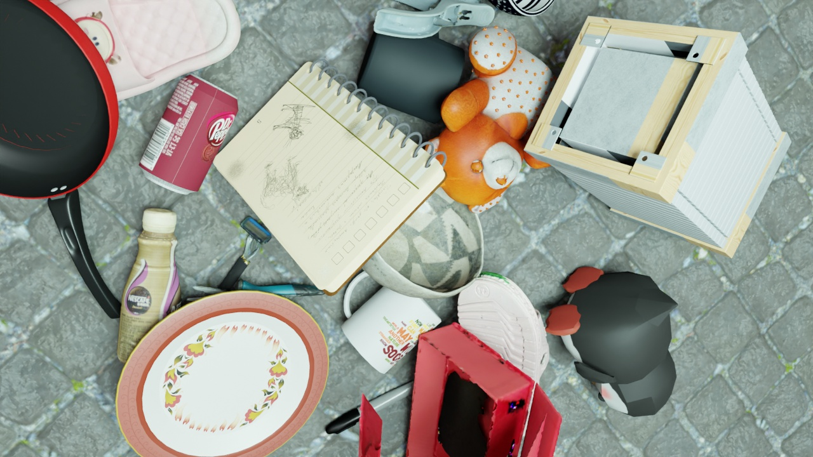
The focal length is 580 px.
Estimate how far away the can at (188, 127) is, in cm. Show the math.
Endpoints: (213, 85), (163, 187)
Actual size ≈ 11.7 cm
Size in pixels = √((213 - 163)² + (187 - 85)²) = 114 px
Distance from the camera = focal length · actual size / size in pixels = 580 · 11.7 / 114 = 59.5 cm
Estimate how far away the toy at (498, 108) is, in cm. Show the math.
Endpoints: (506, 28), (456, 201)
Actual size ≈ 18.7 cm
Size in pixels = √((506 - 456)² + (201 - 28)²) = 180 px
Distance from the camera = focal length · actual size / size in pixels = 580 · 18.7 / 180 = 60.3 cm
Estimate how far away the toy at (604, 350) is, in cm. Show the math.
Endpoints: (629, 272), (629, 415)
Actual size ≈ 17.5 cm
Size in pixels = 415 - 272 = 143 px
Distance from the camera = focal length · actual size / size in pixels = 580 · 17.5 / 143 = 71.0 cm
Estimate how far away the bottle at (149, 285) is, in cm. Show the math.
Endpoints: (165, 209), (125, 362)
Actual size ≈ 16.9 cm
Size in pixels = √((165 - 125)² + (362 - 209)²) = 158 px
Distance from the camera = focal length · actual size / size in pixels = 580 · 16.9 / 158 = 62.0 cm
